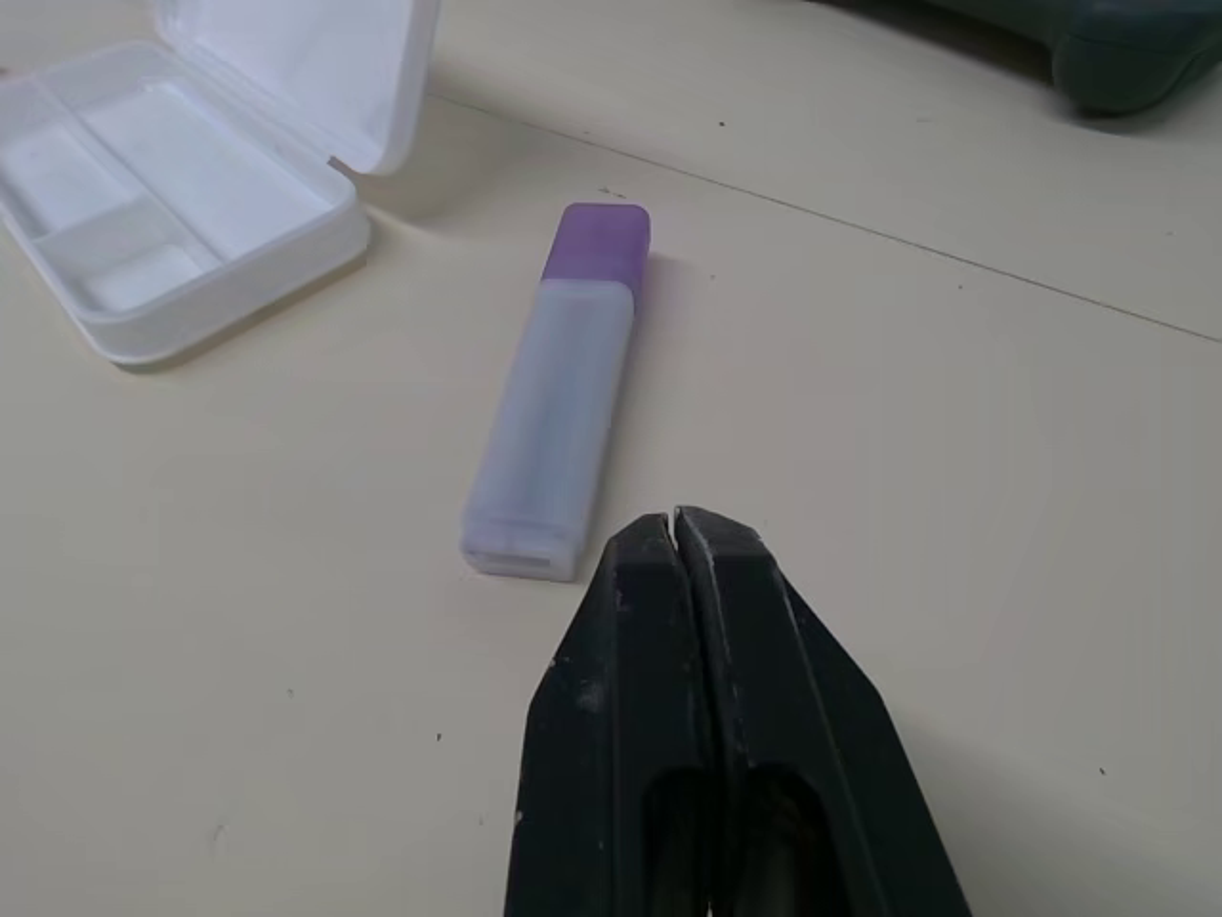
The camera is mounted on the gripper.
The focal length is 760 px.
**Question:** How wide does the hand have to open to take the lilac marker?
**Answer:** 2.7 cm

**Question:** What is the distance between the camera and the lilac marker?
**Answer:** 17.5 cm

